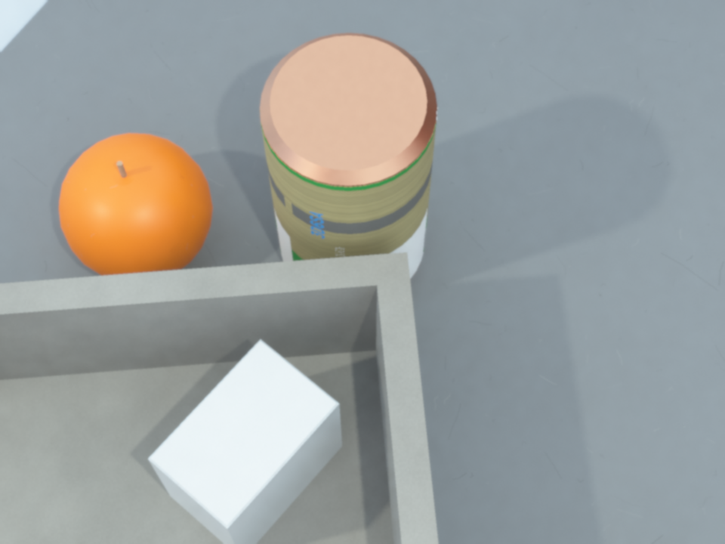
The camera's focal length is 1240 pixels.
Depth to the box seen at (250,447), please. 0.465 m
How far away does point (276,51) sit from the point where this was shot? 0.611 m
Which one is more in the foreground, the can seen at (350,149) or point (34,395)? the can seen at (350,149)
